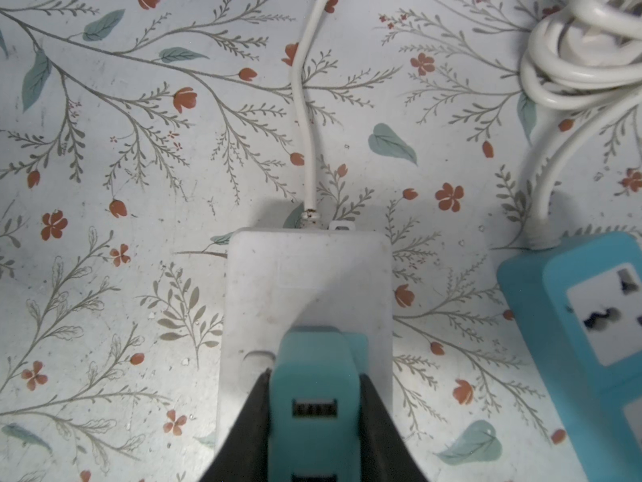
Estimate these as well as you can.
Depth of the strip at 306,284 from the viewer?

12.5 centimeters or so.

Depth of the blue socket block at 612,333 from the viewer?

12.3 centimeters or so.

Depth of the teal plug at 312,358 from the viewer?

8.1 centimeters or so.

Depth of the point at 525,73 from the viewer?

16.2 centimeters or so.

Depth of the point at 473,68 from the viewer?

16.9 centimeters or so.

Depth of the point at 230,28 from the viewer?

17.2 centimeters or so.

